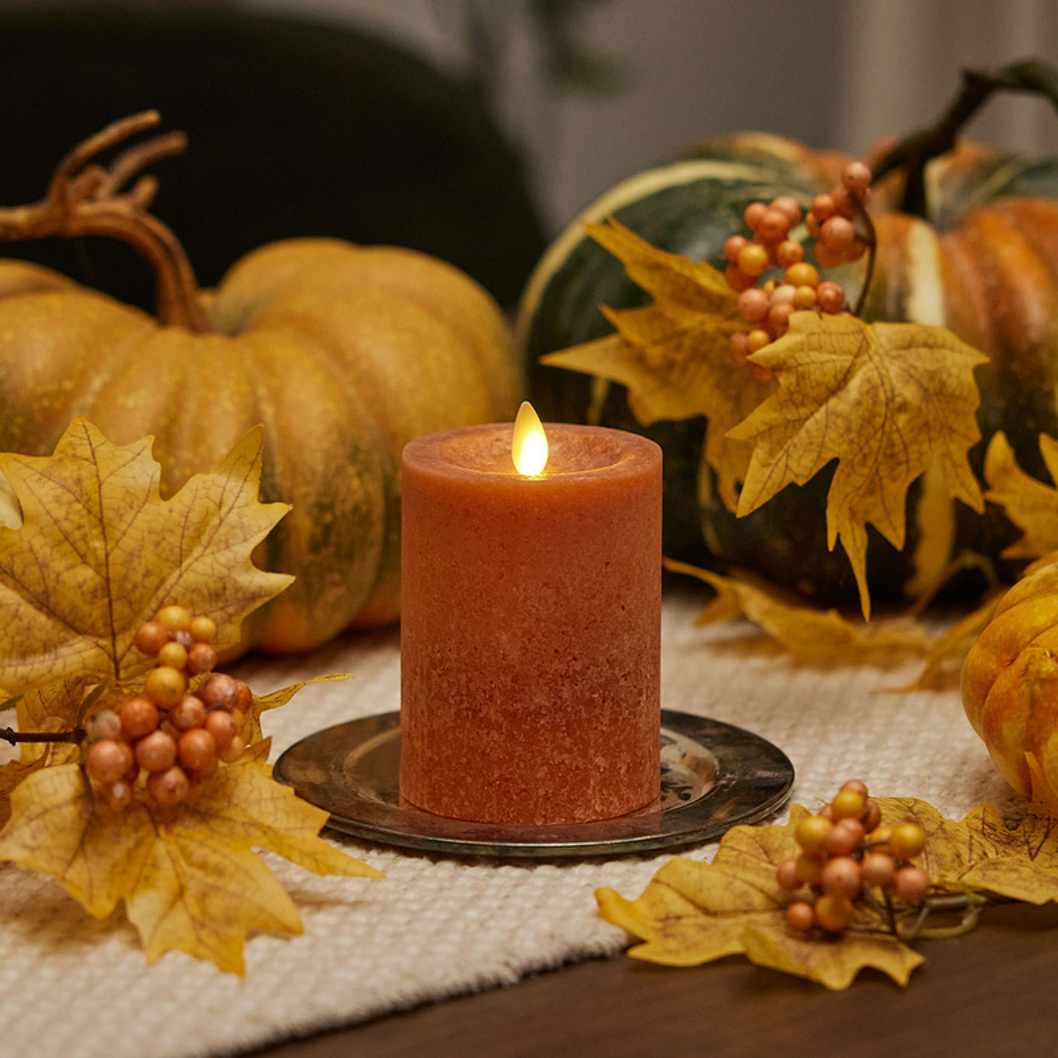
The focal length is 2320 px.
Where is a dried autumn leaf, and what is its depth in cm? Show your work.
Pixel: (749, 914)
Edges: (598, 890), (921, 956)
Span in the image = sqrt((921 - 598)^2 + (956 - 890)^2) = 330 px
Actual span ≈ 8.7 cm
Depth = focal length * actual span / span in the image = 2320 * 8.7 / 330 = 61.2 cm
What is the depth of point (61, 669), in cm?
64.1
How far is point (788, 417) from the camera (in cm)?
70.7
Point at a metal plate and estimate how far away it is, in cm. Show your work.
Pixel: (684, 808)
Edges: (275, 776), (787, 792)
Span in the image = sqrt((787 - 275)^2 + (792 - 776)^2) = 512 px
Actual span ≈ 15.4 cm
Depth = focal length * actual span / span in the image = 2320 * 15.4 / 512 = 69.8 cm
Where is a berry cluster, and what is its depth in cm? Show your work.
Pixel: (792, 262)
Edges: (732, 352), (864, 164)
Span in the image = sqrt((864 - 732)^2 + (352 - 164)^2) = 230 px
Actual span ≈ 7.3 cm
Depth = focal length * actual span / span in the image = 2320 * 7.3 / 230 = 73.6 cm
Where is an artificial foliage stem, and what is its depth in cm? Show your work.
Pixel: (870, 253)
Edges: (861, 315), (862, 200)
Span in the image = sqrt((862 - 861)^2 + (315 - 200)^2) = 115 px
Actual span ≈ 3.7 cm
Depth = focal length * actual span / span in the image = 2320 * 3.7 / 115 = 74.6 cm
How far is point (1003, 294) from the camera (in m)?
0.904
